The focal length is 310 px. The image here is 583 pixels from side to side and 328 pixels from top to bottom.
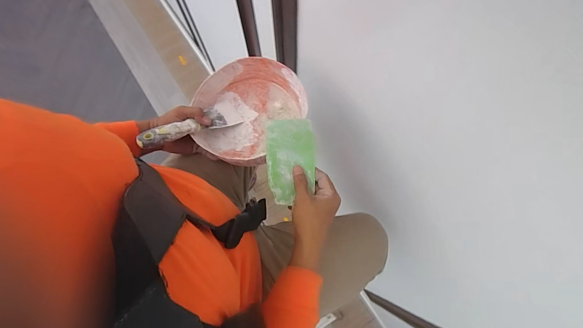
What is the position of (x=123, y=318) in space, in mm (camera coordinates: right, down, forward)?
(-99, 91, 182)

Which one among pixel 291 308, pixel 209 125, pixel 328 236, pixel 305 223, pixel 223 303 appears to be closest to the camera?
pixel 223 303

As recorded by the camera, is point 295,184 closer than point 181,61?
Yes

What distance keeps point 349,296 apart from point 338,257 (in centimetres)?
11.4

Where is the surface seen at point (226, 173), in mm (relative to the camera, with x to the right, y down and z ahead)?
(-131, 18, 626)

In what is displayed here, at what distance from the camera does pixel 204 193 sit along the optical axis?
0.415m

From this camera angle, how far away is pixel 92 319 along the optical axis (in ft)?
0.595

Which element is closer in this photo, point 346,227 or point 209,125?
point 209,125

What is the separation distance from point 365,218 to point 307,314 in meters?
0.326

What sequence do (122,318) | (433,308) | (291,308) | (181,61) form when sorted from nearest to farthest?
(122,318) → (291,308) → (433,308) → (181,61)

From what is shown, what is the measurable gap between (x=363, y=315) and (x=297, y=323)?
2051 millimetres

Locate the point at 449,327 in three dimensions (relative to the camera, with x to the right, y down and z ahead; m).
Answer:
(0.432, 0.446, 0.846)

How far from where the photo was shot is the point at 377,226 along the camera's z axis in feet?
2.199

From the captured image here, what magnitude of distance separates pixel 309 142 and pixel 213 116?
198 mm

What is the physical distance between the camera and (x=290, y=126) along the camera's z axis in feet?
1.716

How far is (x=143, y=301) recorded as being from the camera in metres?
0.193

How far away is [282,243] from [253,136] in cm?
21.9

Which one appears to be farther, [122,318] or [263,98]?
[263,98]

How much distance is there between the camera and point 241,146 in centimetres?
59.5

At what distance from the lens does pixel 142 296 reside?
193 mm

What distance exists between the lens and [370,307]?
2142mm

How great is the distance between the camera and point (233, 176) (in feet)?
2.052

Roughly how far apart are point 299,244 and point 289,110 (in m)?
0.267
